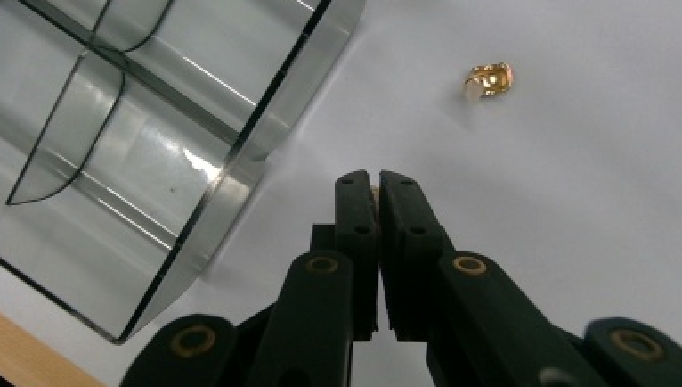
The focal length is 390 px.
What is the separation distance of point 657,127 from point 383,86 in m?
0.091

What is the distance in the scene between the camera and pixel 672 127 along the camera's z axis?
0.125m

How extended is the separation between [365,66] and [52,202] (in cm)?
13.1

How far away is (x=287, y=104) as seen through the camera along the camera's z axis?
12.2cm

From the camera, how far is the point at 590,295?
136mm

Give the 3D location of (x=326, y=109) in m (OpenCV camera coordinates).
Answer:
(-0.005, -0.029, 0.135)

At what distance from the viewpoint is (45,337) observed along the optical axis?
16.0cm

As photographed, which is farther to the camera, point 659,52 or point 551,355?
point 659,52

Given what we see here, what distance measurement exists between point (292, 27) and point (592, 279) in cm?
13.6

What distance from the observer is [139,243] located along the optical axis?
0.489ft

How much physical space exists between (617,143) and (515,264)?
5.2 centimetres

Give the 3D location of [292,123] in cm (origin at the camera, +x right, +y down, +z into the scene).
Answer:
(-1.7, -2.4, 13.3)

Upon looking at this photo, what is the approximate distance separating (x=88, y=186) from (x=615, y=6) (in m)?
0.194

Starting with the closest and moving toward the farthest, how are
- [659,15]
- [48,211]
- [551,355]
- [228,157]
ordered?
[551,355], [228,157], [659,15], [48,211]

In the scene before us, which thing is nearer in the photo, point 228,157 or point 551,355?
point 551,355

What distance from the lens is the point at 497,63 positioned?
0.128m

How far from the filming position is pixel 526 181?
13.2 cm

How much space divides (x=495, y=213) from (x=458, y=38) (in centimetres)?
6.1

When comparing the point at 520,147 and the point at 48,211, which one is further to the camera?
the point at 48,211

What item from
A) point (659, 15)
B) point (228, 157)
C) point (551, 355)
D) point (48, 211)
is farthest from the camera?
point (48, 211)

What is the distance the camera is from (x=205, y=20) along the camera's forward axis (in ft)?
0.440

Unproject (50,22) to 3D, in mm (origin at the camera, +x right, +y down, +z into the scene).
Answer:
(-97, -57, 128)

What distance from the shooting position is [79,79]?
14.1 centimetres
